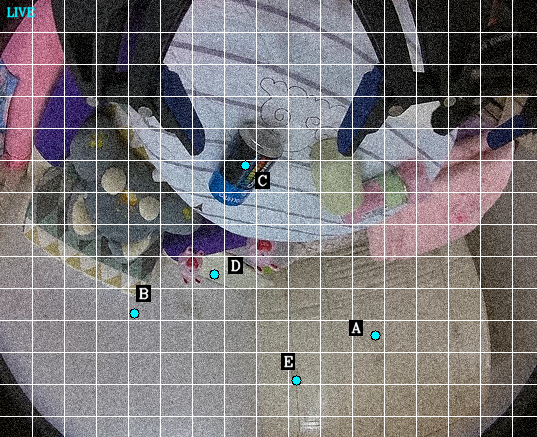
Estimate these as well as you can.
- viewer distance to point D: 1.47m
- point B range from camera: 0.81m
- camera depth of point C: 0.25m
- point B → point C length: 1.09m
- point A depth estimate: 1.42m
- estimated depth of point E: 1.44m
